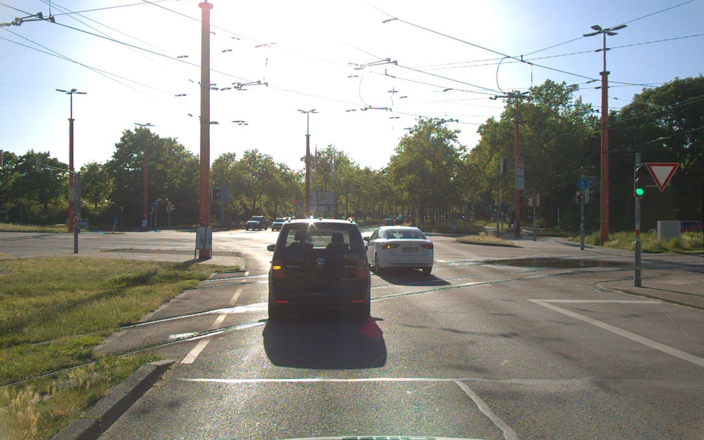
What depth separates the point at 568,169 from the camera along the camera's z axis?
73.9m

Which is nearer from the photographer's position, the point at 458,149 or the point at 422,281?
the point at 422,281

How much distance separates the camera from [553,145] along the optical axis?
68.6 m

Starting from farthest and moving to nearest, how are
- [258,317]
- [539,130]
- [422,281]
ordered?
[539,130] > [422,281] > [258,317]

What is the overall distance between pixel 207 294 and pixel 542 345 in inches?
310

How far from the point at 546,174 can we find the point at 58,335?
68.8m

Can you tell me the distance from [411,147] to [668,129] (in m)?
30.3

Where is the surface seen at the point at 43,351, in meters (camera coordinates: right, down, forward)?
(-3.75, 1.53, 7.06)

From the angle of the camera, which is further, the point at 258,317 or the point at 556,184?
the point at 556,184

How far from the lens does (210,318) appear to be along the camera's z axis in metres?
9.86

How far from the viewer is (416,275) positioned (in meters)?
18.3

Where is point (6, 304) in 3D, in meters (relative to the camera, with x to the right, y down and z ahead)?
(-6.45, 1.54, 10.88)

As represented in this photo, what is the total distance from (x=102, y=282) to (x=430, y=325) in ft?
29.7

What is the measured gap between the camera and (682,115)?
53909mm

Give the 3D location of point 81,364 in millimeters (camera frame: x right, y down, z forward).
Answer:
(-3099, 1577, 6631)

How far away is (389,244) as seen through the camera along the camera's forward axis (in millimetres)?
17780

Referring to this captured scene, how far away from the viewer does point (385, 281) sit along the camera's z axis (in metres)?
17.1

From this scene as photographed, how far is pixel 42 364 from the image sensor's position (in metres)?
6.44

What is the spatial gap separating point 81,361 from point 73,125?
54.9 meters

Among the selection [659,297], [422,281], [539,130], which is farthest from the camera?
[539,130]

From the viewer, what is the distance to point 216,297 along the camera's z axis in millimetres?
12645

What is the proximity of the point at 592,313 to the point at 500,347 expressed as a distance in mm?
4194
